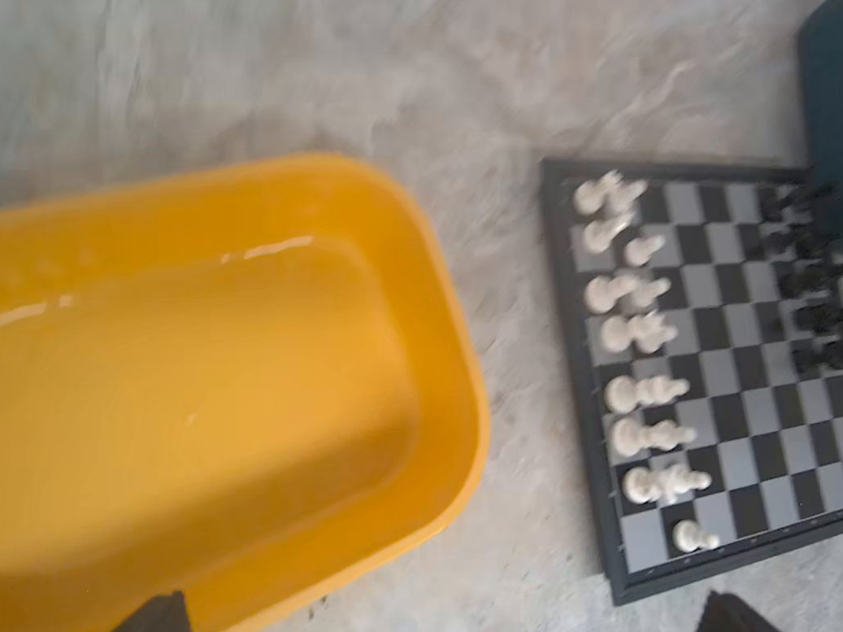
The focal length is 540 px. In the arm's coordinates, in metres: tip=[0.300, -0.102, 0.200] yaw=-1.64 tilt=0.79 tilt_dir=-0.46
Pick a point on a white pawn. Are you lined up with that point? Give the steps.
White pawn: pixel (690, 537)
Where the gripper would land if it went straight down: (297, 520)
Error right in the picture ≈ 0.223 m
Error up in the picture ≈ -0.017 m
Picture right, in the arm's axes = (cos(yaw), sin(yaw)) = (cos(-1.64), sin(-1.64)) = (-0.069, -0.998)
Picture up, in the arm's axes = (-sin(yaw), cos(yaw)) = (0.998, -0.069)
Move = error right * picture right + error up * picture up = 0.223 * (-0.069, -0.998) + (-0.017) * (0.998, -0.069) = (-0.032, -0.221) m
Target = tip + move = (0.300, -0.102) + (-0.032, -0.221) = (0.268, -0.323) m
Length of the move = sqrt((-0.032)^2 + (-0.221)^2) = 0.223 m
Lined up (within 0.02 m)? 0.223 >= 0.02, so no
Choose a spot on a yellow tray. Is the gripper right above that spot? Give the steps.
Yellow tray: pixel (50, 411)
Where the gripper would land if it went straight down: (297, 520)
Error right in the picture ≈ -0.110 m
Error up in the picture ≈ 0.048 m
Picture right, in the arm's axes = (cos(yaw), sin(yaw)) = (cos(-1.64), sin(-1.64)) = (-0.069, -0.998)
Picture up, in the arm's axes = (-sin(yaw), cos(yaw)) = (0.998, -0.069)
Move = error right * picture right + error up * picture up = -0.110 * (-0.069, -0.998) + 0.048 * (0.998, -0.069) = (0.055, 0.106) m
Target = tip + move = (0.300, -0.102) + (0.055, 0.106) = (0.355, 0.004) m
Length of the move = sqrt(0.055^2 + 0.106^2) = 0.119 m
Lined up (within 0.02 m)? 0.119 >= 0.02, so no
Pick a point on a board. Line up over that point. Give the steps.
Board: pixel (782, 446)
Where the gripper would land if it went straight down: (297, 520)
Error right in the picture ≈ 0.314 m
Error up in the picture ≈ 0.032 m
Picture right, in the arm's axes = (cos(yaw), sin(yaw)) = (cos(-1.64), sin(-1.64)) = (-0.069, -0.998)
Picture up, in the arm's axes = (-sin(yaw), cos(yaw)) = (0.998, -0.069)
Move = error right * picture right + error up * picture up = 0.314 * (-0.069, -0.998) + 0.032 * (0.998, -0.069) = (0.010, -0.316) m
Target = tip + move = (0.300, -0.102) + (0.010, -0.316) = (0.310, -0.418) m
Length of the move = sqrt(0.010^2 + (-0.316)^2) = 0.316 m
Lined up already (within 0.02 m)? 0.316 >= 0.02, so no
